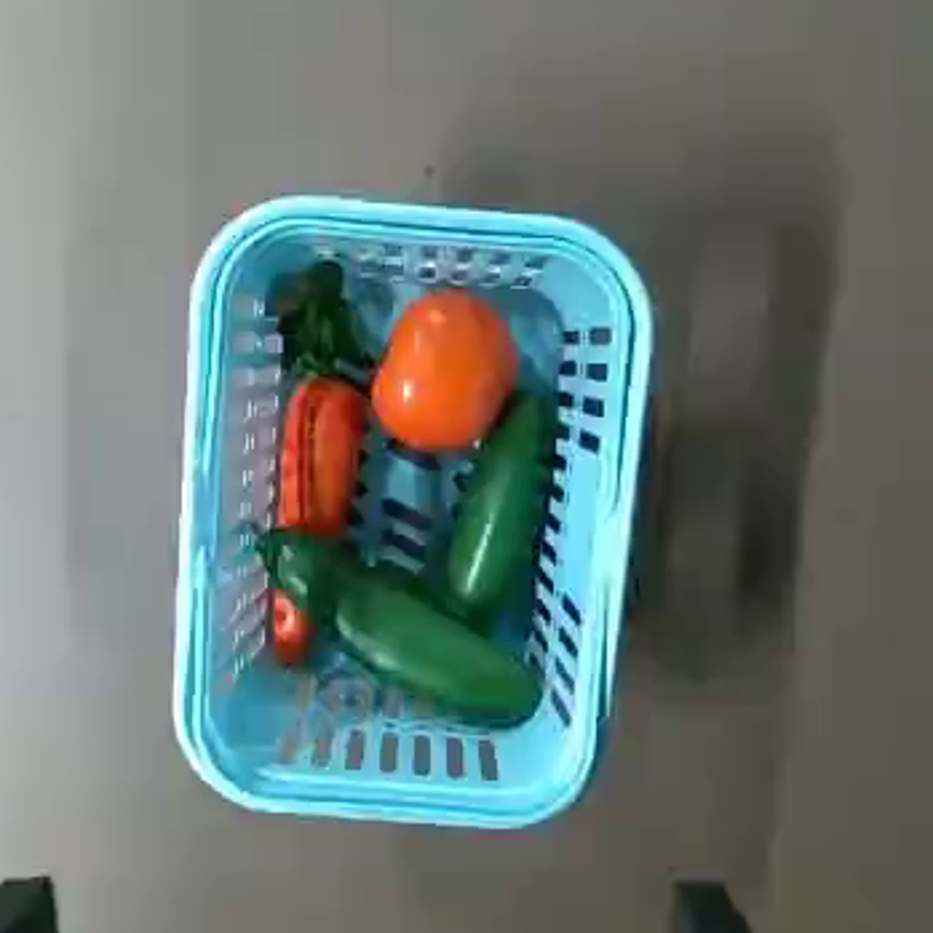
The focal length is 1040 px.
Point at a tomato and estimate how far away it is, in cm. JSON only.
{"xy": [447, 367], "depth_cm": 51.6}
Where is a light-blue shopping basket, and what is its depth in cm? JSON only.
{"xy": [418, 217], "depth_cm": 43.6}
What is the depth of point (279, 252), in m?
0.475
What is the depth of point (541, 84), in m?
0.571
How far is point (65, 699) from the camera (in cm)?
63.0
